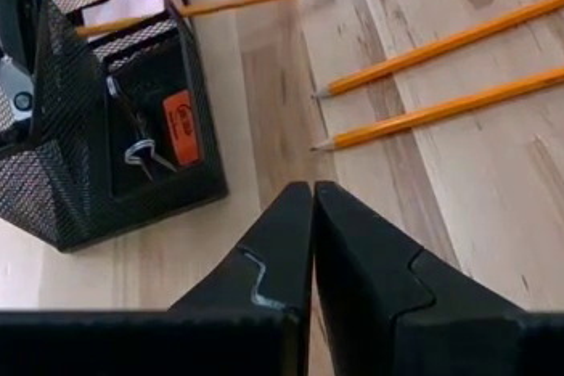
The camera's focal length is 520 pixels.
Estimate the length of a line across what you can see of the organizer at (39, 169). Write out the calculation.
Real size ≈ 12.8 cm
Edge pixels: (30, 11), (112, 235)
Size in the image = √((112 - 30)² + (235 - 11)²) = 239 px
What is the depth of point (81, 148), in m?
0.267
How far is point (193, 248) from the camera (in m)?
0.281
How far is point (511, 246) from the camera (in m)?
0.233
